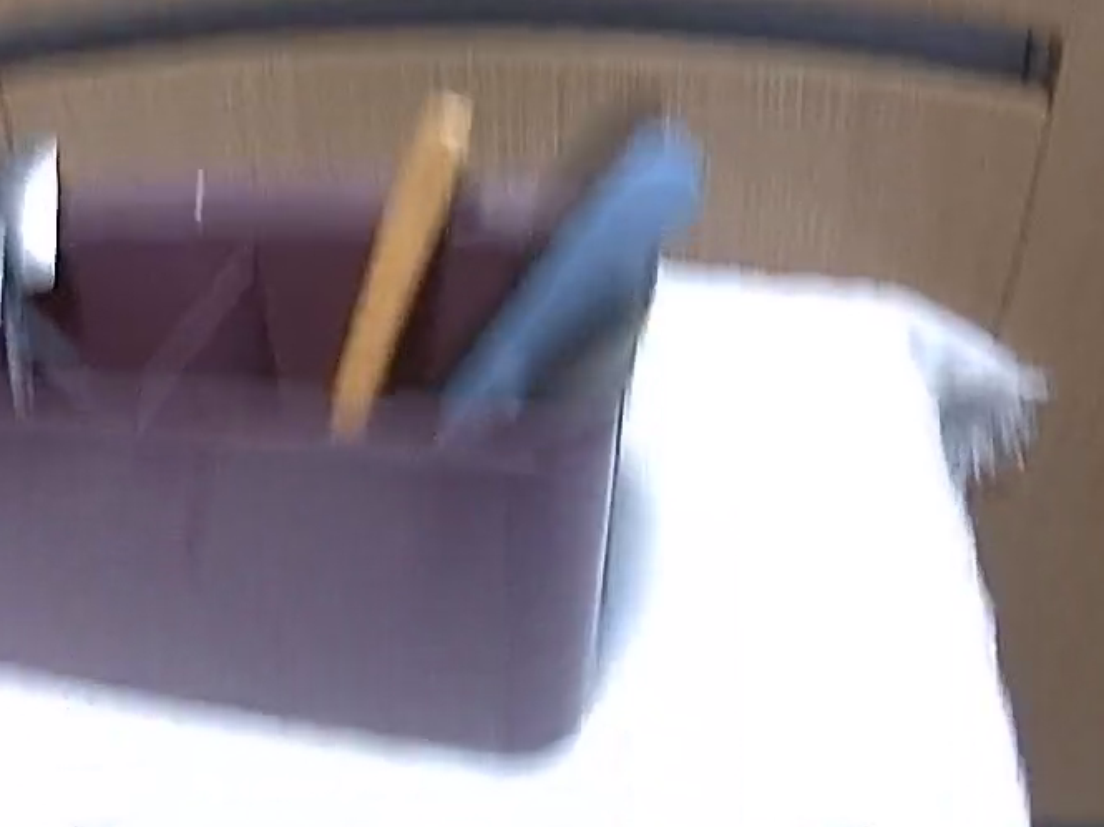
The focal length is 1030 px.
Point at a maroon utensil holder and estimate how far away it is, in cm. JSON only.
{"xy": [175, 528], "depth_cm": 20.1}
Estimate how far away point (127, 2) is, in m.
0.350
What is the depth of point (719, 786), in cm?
23.5
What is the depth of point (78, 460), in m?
0.192
